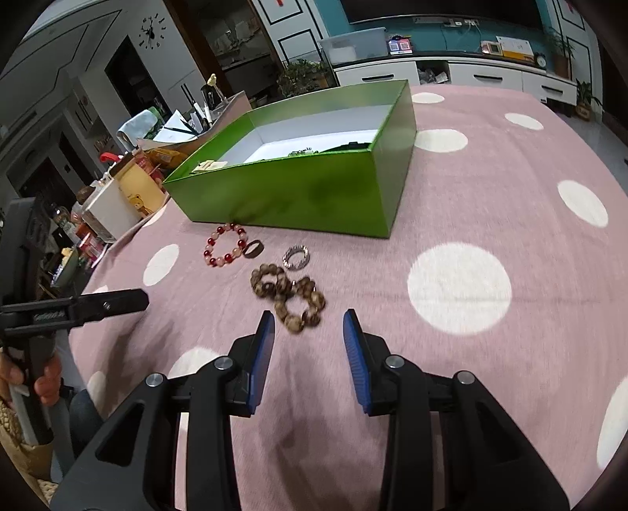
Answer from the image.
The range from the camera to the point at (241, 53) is 290.2 cm.
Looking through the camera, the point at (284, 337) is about 15.3 cm away.
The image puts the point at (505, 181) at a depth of 16.7 cm.
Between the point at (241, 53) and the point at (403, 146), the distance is 446.2 cm.
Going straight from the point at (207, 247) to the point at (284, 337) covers 14.6 cm.
